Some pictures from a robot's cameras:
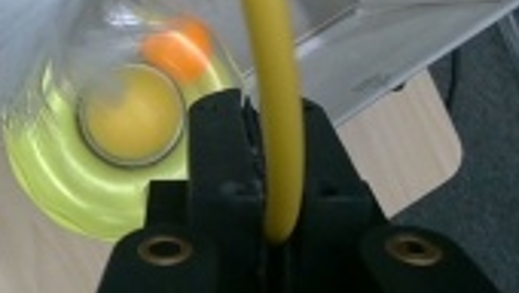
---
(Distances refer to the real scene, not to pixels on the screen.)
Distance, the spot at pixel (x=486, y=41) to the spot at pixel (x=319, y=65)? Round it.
roughly 98 centimetres
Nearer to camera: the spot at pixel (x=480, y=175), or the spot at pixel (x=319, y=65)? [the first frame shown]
the spot at pixel (x=319, y=65)
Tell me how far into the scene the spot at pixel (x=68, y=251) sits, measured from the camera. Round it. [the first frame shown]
roughly 49 centimetres
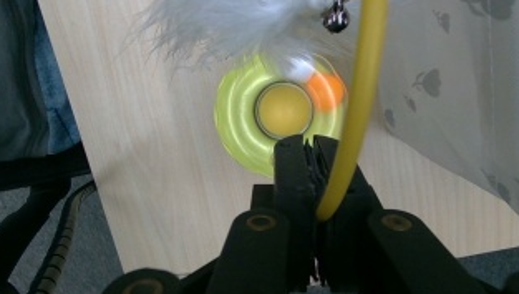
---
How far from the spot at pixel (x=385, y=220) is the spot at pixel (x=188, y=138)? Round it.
roughly 31 centimetres
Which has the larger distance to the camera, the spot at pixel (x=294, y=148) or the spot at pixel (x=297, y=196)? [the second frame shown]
the spot at pixel (x=294, y=148)
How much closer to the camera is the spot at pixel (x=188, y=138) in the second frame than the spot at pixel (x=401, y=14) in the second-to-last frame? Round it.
11 centimetres
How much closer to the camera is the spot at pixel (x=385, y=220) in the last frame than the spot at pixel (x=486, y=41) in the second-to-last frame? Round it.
128 centimetres
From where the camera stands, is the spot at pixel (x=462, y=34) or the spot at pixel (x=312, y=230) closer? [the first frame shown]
the spot at pixel (x=312, y=230)
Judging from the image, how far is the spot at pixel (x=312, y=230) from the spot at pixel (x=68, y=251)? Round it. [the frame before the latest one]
roughly 44 centimetres
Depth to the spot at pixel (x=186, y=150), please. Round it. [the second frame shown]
roughly 37 centimetres
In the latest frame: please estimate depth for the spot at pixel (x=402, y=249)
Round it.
roughly 6 centimetres
